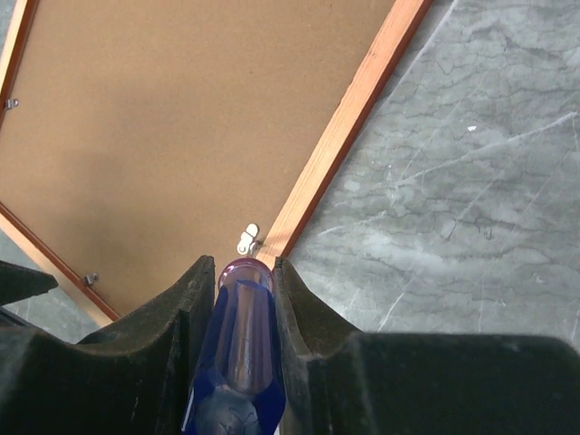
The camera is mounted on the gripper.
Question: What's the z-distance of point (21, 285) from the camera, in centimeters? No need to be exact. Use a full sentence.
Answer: From the lens, point (21, 285) is about 28 cm away.

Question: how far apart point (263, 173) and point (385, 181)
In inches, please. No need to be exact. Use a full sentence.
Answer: The distance separating point (263, 173) and point (385, 181) is roughly 3 in.

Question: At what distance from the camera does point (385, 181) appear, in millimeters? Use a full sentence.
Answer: Point (385, 181) sits 245 mm from the camera.

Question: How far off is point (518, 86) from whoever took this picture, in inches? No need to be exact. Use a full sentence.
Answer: The range from the camera to point (518, 86) is 9 in.

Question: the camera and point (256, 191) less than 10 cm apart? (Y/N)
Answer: N

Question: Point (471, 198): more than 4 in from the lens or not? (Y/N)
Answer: Y

